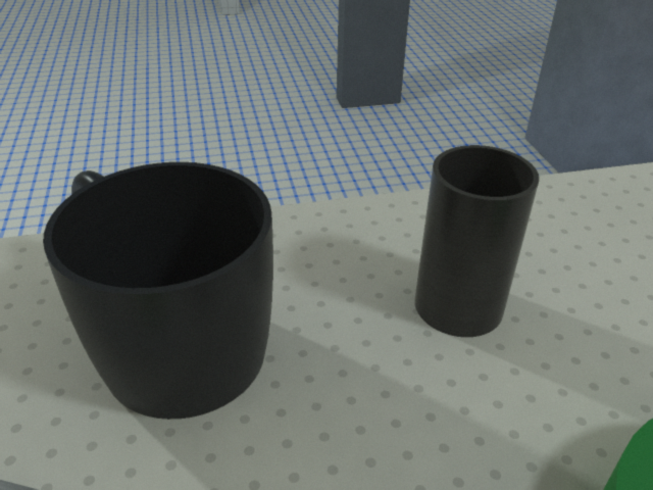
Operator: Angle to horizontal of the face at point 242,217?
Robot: approximately 88 degrees
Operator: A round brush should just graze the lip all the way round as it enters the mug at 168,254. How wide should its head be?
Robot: approximately 7 cm
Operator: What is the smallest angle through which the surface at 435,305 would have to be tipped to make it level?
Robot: approximately 90 degrees
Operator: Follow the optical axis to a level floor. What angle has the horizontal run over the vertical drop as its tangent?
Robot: approximately 52 degrees
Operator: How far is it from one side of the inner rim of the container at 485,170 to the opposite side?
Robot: approximately 4 cm
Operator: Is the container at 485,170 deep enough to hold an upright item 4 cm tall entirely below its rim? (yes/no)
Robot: yes
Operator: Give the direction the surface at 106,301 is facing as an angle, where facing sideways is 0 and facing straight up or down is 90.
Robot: approximately 0 degrees
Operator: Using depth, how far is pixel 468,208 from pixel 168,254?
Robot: approximately 13 cm
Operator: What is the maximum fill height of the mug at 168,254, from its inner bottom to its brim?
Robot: approximately 6 cm
